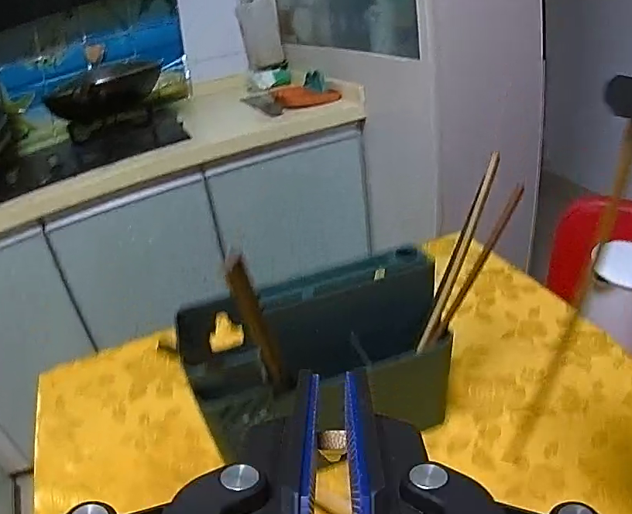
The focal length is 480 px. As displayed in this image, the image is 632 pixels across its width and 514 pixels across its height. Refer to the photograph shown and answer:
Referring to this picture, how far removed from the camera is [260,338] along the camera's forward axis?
0.293m

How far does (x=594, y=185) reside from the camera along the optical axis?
80.86 inches

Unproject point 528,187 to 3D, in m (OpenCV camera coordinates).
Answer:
(0.500, -0.167, 1.042)

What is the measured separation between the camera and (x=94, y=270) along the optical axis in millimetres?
964

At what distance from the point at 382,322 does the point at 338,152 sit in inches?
30.25

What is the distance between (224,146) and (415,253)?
68.6 centimetres

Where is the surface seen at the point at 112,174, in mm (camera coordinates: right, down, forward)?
(-412, -169, 898)

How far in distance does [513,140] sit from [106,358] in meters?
0.888

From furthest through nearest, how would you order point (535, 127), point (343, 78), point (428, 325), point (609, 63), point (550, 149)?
point (550, 149) > point (609, 63) > point (343, 78) > point (535, 127) > point (428, 325)

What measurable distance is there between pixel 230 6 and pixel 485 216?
3.321 feet

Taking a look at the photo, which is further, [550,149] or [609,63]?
[550,149]

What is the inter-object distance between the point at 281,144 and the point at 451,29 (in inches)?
17.57

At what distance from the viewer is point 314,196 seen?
1.130 meters

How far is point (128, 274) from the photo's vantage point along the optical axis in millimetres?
1005

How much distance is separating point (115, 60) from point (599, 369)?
4.686 ft

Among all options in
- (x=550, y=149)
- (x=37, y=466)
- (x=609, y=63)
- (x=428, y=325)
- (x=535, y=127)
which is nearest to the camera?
(x=428, y=325)

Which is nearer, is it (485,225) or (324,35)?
(485,225)

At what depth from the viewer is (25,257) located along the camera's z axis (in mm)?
879

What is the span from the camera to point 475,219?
1.247 feet

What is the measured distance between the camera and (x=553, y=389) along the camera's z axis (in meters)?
0.442

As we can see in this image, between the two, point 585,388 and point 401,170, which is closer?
point 585,388

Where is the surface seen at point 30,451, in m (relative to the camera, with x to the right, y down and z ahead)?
(-0.797, 0.533, 1.076)

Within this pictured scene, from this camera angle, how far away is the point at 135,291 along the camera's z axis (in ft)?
3.380
